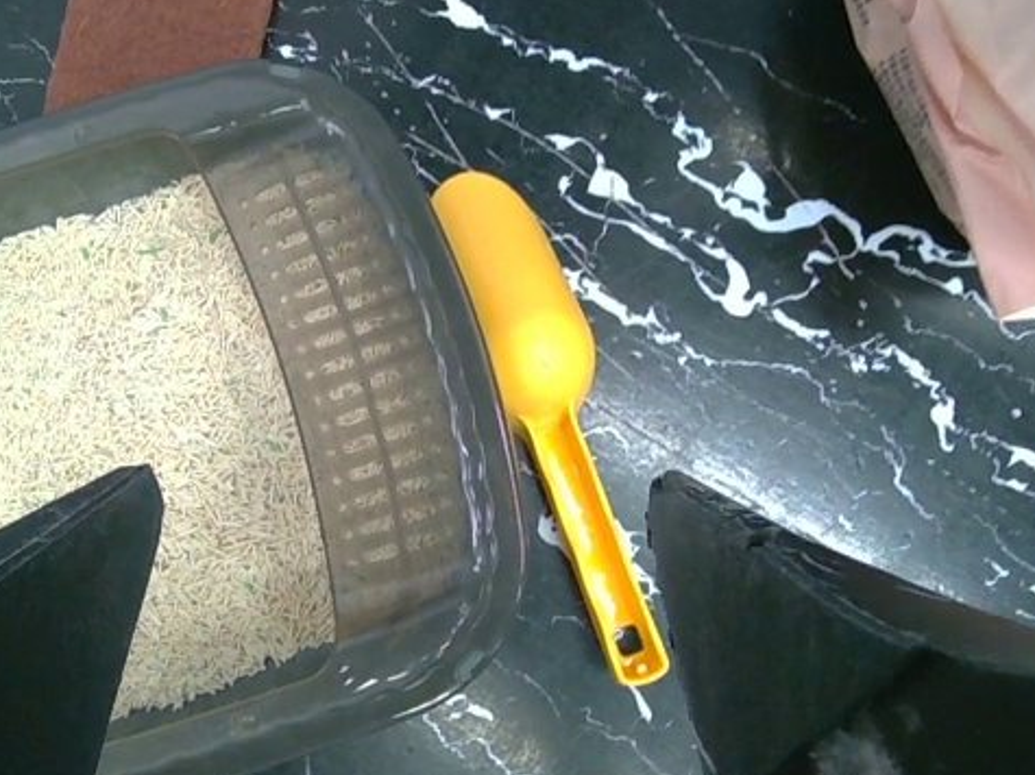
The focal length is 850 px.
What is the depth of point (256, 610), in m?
0.371
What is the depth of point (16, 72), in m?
0.422
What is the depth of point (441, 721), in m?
0.375
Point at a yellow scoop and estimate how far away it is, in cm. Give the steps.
Position in the image: (539, 334)
Endpoints: (478, 172), (656, 677)
Apparent span = √((656 - 478)² + (677 - 172)²) = 535 px
Actual span ≈ 23.0 cm
Depth = focal length × actual span / apparent span = 850 × 23.0 / 535 = 36.5 cm
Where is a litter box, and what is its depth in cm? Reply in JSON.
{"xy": [428, 567], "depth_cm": 29.8}
